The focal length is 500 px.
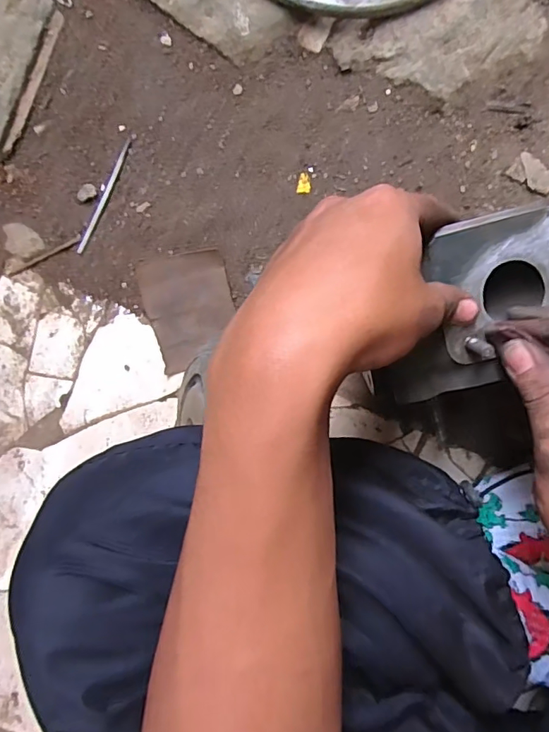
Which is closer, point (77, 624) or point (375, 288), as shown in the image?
point (375, 288)

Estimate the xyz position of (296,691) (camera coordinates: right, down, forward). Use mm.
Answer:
(8, 127, 197)

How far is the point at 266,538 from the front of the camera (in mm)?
189

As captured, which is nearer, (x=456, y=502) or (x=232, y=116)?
(x=456, y=502)

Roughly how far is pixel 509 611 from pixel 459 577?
54 mm

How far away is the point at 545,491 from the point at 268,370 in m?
0.165

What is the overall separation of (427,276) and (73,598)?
238mm

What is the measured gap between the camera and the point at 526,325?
26.2cm

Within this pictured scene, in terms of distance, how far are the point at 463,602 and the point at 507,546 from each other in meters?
0.092

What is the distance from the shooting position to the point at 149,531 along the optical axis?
23.6 cm

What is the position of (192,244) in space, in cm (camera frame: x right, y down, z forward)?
(-7.3, -10.8, 44.6)

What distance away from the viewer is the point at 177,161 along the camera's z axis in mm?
443

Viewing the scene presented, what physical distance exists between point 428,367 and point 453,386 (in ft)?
0.065

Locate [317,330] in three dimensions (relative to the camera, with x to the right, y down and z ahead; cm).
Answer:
(1.6, -1.3, 18.4)

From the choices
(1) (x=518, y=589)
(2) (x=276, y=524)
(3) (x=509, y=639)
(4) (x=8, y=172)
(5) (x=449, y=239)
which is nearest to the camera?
(2) (x=276, y=524)

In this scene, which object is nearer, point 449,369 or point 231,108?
point 449,369

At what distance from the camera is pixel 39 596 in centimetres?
23.5

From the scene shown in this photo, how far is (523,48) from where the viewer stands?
0.432m

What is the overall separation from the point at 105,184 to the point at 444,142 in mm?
299

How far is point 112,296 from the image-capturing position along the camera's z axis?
448 millimetres

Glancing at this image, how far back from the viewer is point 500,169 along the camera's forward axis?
43.8cm

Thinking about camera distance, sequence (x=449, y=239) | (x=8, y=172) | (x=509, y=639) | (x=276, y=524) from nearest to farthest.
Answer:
1. (x=276, y=524)
2. (x=449, y=239)
3. (x=509, y=639)
4. (x=8, y=172)

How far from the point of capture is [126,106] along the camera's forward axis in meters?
0.438
